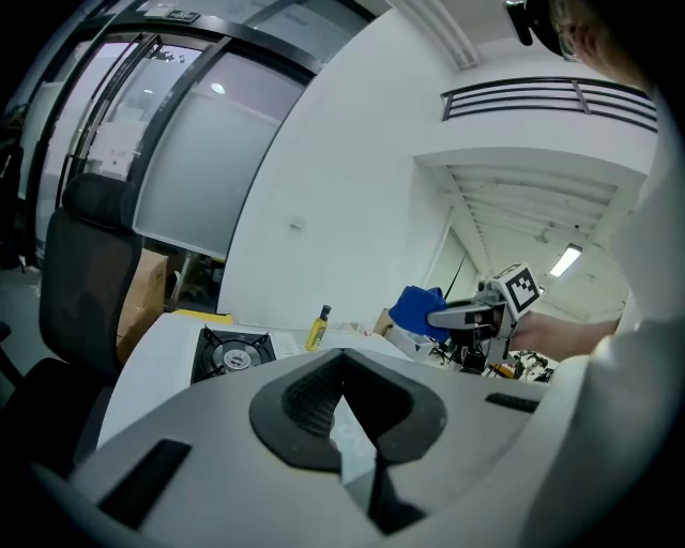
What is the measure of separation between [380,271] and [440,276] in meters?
1.84

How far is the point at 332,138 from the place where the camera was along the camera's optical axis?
983 mm

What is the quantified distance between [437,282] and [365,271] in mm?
1972

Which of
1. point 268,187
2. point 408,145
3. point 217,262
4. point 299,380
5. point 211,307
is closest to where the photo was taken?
point 299,380

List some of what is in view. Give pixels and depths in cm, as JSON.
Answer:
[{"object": "stove", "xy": [231, 350], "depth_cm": 35.6}]

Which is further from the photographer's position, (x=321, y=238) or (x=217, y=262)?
(x=217, y=262)

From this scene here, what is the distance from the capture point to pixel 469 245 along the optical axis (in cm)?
288.1

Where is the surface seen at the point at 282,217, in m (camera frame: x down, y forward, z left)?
(-0.369, 1.028, 0.403)

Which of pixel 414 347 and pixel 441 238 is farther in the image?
pixel 441 238

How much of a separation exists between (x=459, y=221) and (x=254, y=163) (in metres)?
2.94

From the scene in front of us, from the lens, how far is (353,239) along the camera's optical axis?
4.465ft

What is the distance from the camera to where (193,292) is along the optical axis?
1.52 metres

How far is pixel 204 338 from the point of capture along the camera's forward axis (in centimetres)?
34.0

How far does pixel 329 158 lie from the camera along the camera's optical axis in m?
1.03

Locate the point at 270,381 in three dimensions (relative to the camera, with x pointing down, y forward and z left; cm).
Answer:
(5.2, 6.4, 3.3)

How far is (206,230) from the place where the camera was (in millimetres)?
1047

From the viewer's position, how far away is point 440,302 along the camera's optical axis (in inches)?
9.63

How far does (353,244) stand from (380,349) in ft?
2.85
